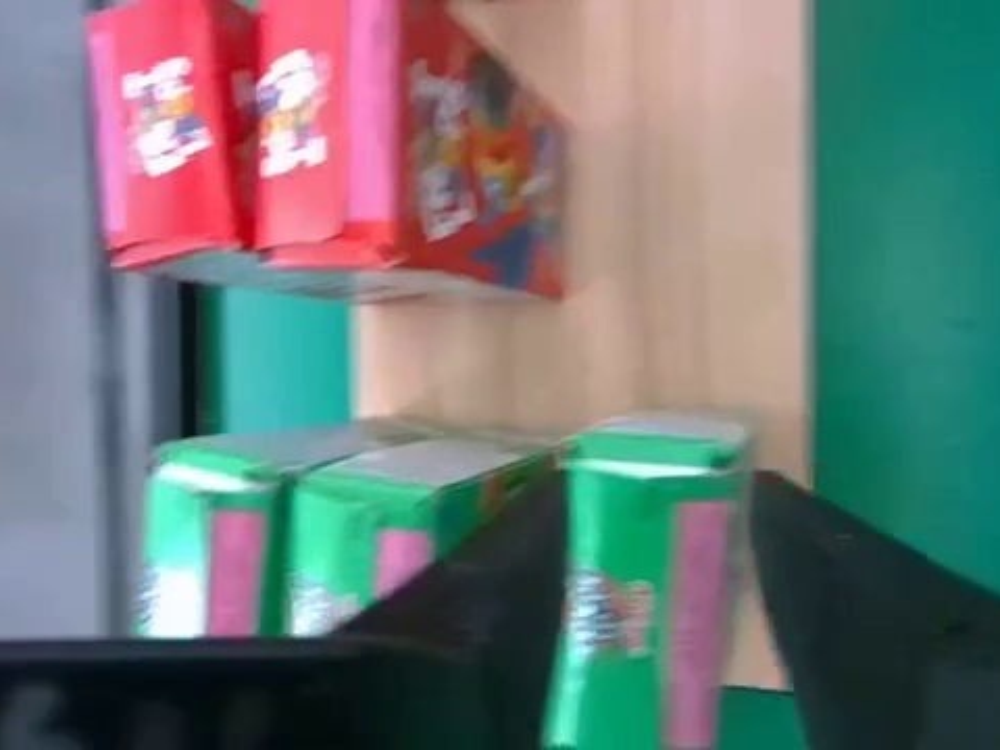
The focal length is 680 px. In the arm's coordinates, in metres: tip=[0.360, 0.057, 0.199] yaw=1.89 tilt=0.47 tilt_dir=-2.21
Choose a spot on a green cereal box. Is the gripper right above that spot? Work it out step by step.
Green cereal box: at (657, 465)
Going straight down, the gripper lands at: (692, 478)
Gap right in the image ≈ -0.007 m
Gap up in the image ≈ 0.003 m
Image right, in the arm's axes = (cos(yaw), sin(yaw)) = (cos(1.89), sin(1.89)) = (-0.314, 0.949)
Image up, in the arm's axes = (-sin(yaw), cos(yaw)) = (-0.949, -0.314)
Move = gap right × image right + gap up × image up = -0.007 × (-0.314, 0.949) + 0.003 × (-0.949, -0.314) = (-0.001, -0.008) m
New position = tip + move = (0.360, 0.057) + (-0.001, -0.008) = (0.359, 0.049) m
Length of the move = √((-0.001)² + (-0.008)²) = 0.008 m
Lined up (within 0.02 m)? 0.008 < 0.02, so yes
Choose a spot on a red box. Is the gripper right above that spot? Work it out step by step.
Red box: at (411, 165)
Going straight down, the gripper lands at: (692, 478)
Gap right in the image ≈ -0.070 m
Gap up in the image ≈ 0.075 m
Image right, in the arm's axes = (cos(yaw), sin(yaw)) = (cos(1.89), sin(1.89)) = (-0.314, 0.949)
Image up, in the arm's axes = (-sin(yaw), cos(yaw)) = (-0.949, -0.314)
Move = gap right × image right + gap up × image up = -0.070 × (-0.314, 0.949) + 0.075 × (-0.949, -0.314) = (-0.049, -0.090) m
New position = tip + move = (0.360, 0.057) + (-0.049, -0.090) = (0.311, -0.033) m
Length of the move = √((-0.049)² + (-0.090)²) = 0.102 m
Lined up (within 0.02 m)? 0.102 ≥ 0.02, so no
